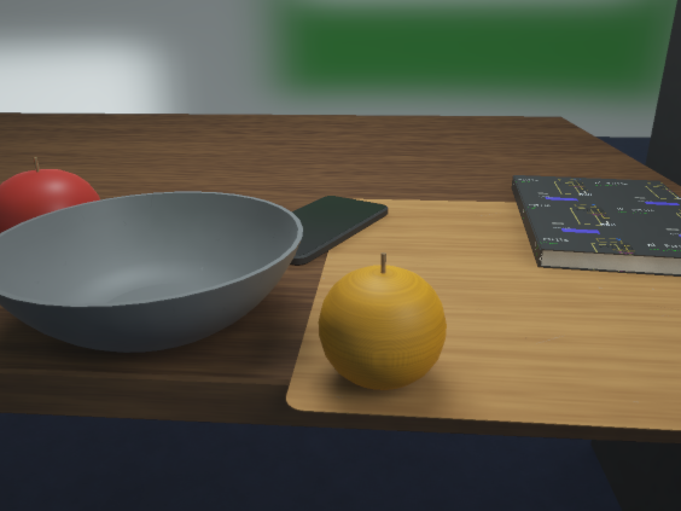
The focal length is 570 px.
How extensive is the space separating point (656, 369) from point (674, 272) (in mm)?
138

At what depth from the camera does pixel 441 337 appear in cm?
27.2

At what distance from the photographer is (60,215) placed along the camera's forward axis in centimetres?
38.5

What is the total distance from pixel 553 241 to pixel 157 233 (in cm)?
29.5

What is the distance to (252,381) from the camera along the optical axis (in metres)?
0.30

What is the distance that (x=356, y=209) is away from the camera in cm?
52.9

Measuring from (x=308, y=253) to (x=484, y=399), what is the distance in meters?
0.19

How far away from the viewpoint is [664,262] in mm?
410

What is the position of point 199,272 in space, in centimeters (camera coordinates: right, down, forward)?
(-9.9, 1.2, 40.5)

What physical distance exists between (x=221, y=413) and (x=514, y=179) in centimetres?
41.8

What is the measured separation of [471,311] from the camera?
1.195 ft

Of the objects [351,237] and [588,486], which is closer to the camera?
[351,237]

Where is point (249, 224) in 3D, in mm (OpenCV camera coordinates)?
(-65, -22, 407)

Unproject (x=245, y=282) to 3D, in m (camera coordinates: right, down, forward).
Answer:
(-0.047, 0.013, 0.286)

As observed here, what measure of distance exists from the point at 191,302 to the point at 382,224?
0.893ft

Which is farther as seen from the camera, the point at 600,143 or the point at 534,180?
the point at 600,143

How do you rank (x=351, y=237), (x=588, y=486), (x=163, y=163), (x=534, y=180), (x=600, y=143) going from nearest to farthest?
(x=351, y=237) < (x=534, y=180) < (x=163, y=163) < (x=600, y=143) < (x=588, y=486)

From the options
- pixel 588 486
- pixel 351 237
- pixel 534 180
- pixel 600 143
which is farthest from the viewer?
pixel 588 486

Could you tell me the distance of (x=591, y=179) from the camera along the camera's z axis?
59.6cm

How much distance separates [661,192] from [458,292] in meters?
0.29

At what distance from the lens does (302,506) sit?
1187mm

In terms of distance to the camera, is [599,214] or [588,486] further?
[588,486]

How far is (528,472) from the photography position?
1.27 m
